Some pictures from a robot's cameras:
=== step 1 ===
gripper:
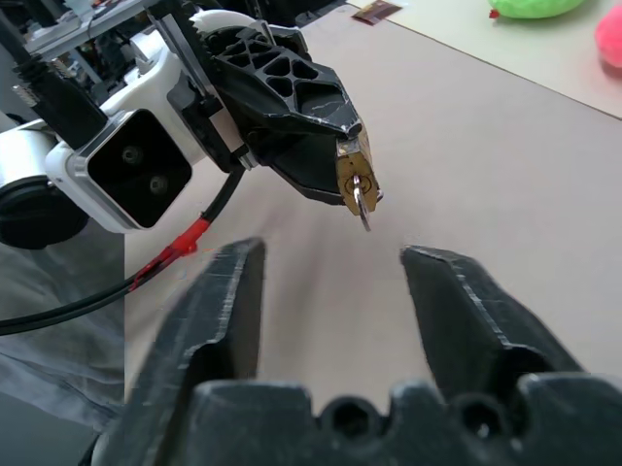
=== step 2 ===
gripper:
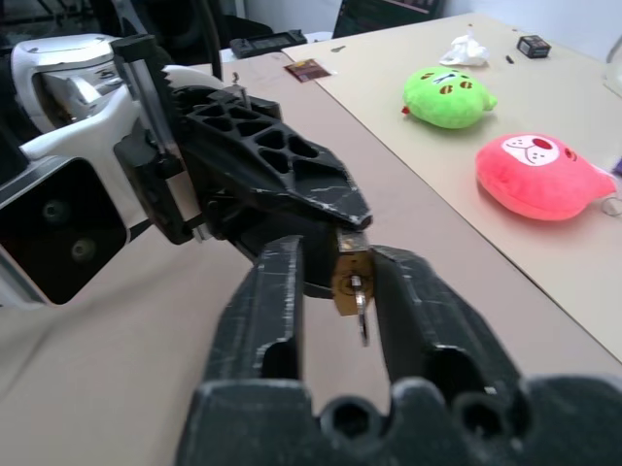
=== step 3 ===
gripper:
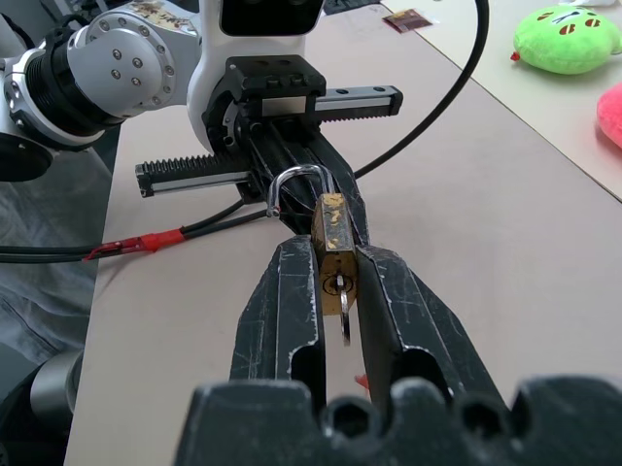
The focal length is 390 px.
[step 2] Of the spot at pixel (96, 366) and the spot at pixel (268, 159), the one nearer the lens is the spot at pixel (268, 159).
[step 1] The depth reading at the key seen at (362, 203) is 118 mm.
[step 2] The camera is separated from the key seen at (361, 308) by 102 mm.
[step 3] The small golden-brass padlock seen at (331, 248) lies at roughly 91 mm from the camera.
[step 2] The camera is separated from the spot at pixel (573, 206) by 303 mm.
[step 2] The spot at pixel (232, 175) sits 113 mm from the camera.
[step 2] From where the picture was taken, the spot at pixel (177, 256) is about 301 mm away.
